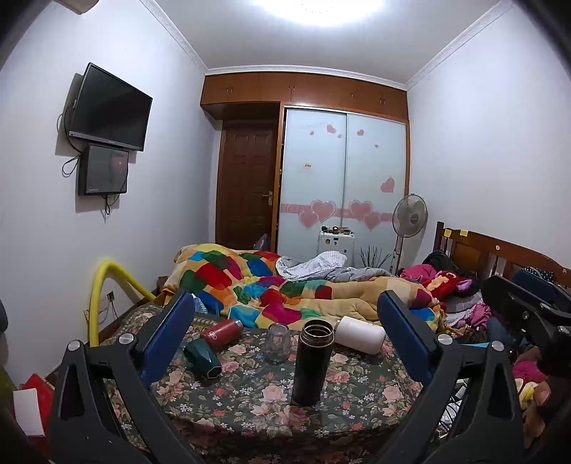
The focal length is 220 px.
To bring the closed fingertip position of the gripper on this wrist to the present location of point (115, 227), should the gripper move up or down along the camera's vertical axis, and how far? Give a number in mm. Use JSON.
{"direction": "up", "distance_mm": 51}

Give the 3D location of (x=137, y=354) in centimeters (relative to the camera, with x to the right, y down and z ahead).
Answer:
(-5.9, 4.9, 6.2)

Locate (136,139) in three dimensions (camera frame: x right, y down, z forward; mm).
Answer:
(-1031, -627, 1161)

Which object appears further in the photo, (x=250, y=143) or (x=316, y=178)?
(x=250, y=143)

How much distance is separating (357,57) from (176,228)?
102.34 inches

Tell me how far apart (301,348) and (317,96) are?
249.7 cm

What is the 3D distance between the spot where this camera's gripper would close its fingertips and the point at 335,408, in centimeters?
40.0

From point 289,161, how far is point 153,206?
144.8 cm

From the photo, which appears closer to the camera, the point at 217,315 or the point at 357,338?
the point at 357,338

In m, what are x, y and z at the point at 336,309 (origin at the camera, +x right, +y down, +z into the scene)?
(0.212, 0.336, 0.868)

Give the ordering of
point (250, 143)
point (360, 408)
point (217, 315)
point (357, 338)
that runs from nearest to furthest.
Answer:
1. point (360, 408)
2. point (357, 338)
3. point (217, 315)
4. point (250, 143)

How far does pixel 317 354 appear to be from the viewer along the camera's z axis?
12.29 inches

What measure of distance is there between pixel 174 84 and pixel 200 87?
0.630m

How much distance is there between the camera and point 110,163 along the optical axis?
3.124 feet

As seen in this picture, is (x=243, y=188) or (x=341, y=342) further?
(x=243, y=188)

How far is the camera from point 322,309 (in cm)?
88.7

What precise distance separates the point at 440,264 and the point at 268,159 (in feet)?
7.854

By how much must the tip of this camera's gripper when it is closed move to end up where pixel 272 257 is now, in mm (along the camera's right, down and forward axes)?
(-84, 138, 1244)

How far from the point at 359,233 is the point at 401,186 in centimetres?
76.1

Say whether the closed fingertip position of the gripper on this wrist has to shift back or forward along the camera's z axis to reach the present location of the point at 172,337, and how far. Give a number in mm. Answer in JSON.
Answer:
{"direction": "back", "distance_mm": 45}

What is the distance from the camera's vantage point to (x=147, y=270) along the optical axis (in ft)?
5.090

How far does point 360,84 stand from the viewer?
6.788 feet

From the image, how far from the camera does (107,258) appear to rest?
1.062 m

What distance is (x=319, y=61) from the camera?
6.122 ft

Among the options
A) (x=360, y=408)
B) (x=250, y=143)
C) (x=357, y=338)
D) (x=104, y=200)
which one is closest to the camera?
(x=360, y=408)

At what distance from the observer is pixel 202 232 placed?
2783mm

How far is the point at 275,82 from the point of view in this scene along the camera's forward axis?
2114 mm
